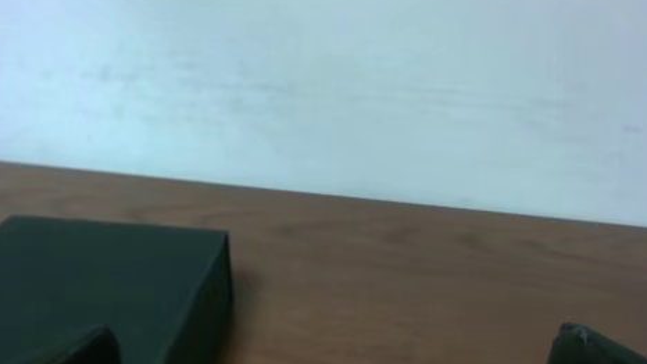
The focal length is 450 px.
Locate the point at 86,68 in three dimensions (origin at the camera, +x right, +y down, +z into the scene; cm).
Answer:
(-32.8, -15.7, 62.8)

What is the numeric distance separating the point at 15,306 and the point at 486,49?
0.52m

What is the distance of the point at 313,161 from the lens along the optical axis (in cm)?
62.7

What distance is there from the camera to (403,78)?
0.56m

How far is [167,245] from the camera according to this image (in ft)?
1.22

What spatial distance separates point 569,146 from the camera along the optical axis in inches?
22.11

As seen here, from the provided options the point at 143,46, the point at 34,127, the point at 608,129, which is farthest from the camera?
the point at 34,127

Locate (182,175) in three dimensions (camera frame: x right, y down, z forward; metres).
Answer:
(-0.209, -0.009, 0.671)

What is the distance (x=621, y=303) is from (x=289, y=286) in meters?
0.33

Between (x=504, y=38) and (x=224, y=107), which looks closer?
(x=504, y=38)

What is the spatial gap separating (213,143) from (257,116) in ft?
0.26

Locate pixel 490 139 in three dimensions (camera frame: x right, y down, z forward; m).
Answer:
(0.214, -0.054, 0.575)

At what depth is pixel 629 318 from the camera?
42.2 centimetres

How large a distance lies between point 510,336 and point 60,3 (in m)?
0.67

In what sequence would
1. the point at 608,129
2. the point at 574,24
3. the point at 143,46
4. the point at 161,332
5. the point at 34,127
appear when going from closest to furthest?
the point at 161,332, the point at 574,24, the point at 608,129, the point at 143,46, the point at 34,127

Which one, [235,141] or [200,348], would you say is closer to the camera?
[200,348]

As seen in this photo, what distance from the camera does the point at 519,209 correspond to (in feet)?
1.98

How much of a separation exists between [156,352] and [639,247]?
0.55 m

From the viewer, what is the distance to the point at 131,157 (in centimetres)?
67.3

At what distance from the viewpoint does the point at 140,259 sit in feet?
1.16

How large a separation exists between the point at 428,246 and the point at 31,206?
1.657 ft

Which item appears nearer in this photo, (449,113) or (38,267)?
(38,267)

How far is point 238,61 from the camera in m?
0.59
